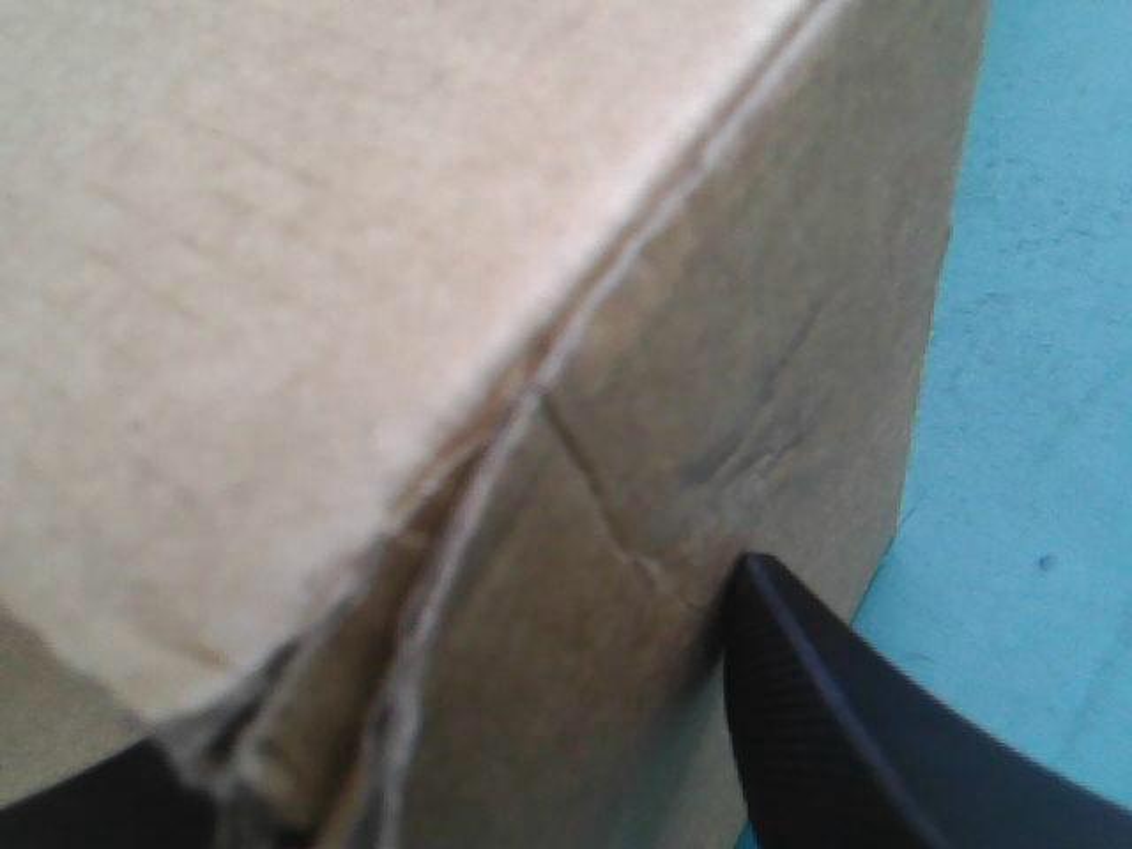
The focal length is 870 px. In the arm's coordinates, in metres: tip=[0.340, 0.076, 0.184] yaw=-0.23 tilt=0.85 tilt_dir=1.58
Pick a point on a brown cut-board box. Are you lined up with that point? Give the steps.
Brown cut-board box: pixel (434, 328)
Spot straight below the gripper: (573, 612)
Offset right in the image ≈ 0.007 m (as if seen from straight overhead; perspective puts the point's pixel left of the landing spot)
Offset up in the image ≈ 0.007 m
Image right, in the arm's axes = (cos(yaw), sin(yaw)) = (cos(-0.23), sin(-0.23)) = (0.974, -0.228)
Image up, in the arm's axes = (-sin(yaw), cos(yaw)) = (0.228, 0.974)
Move = offset right × image right + offset up × image up = 0.007 × (0.974, -0.228) + 0.007 × (0.228, 0.974) = (0.008, 0.005) m
Target = tip + move = (0.340, 0.076) + (0.008, 0.005) = (0.348, 0.081) m
Length of the move = √(0.008² + 0.005²) = 0.009 m
Lined up (within 0.02 m)? 0.009 < 0.02, so yes
